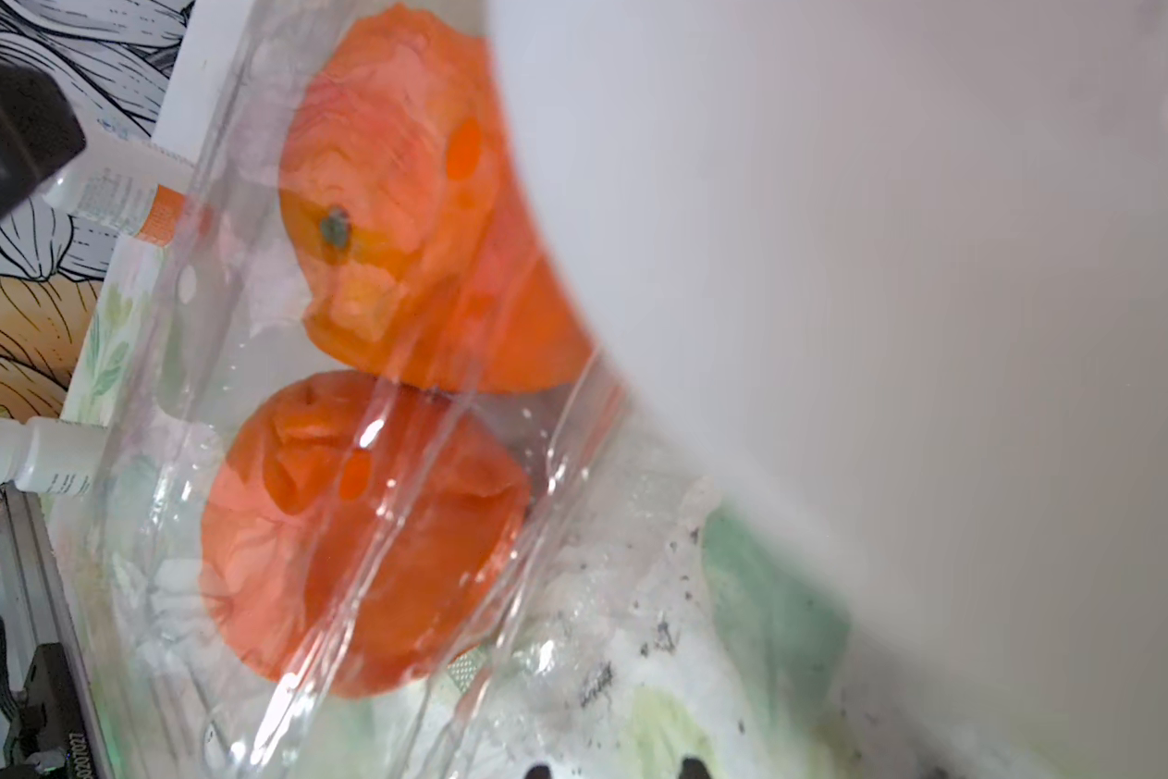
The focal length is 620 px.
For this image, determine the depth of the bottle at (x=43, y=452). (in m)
0.299m or so.
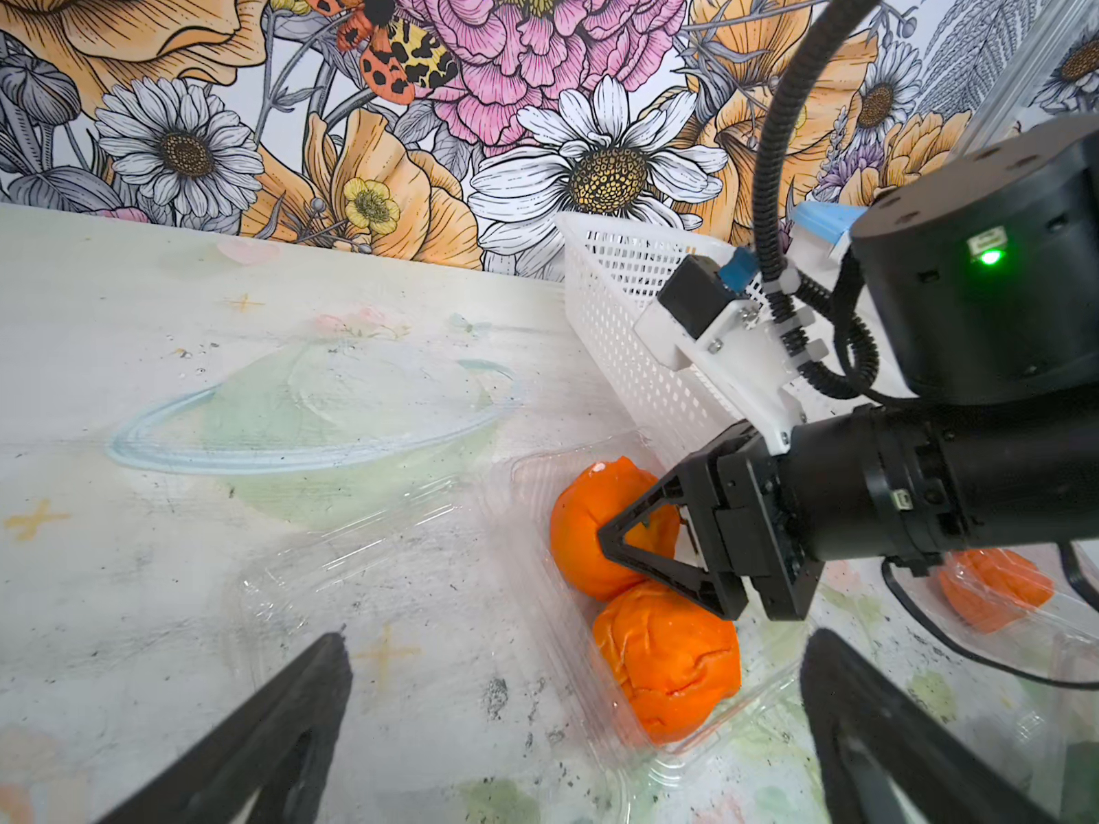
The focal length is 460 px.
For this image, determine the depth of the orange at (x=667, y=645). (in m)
0.210m or so.
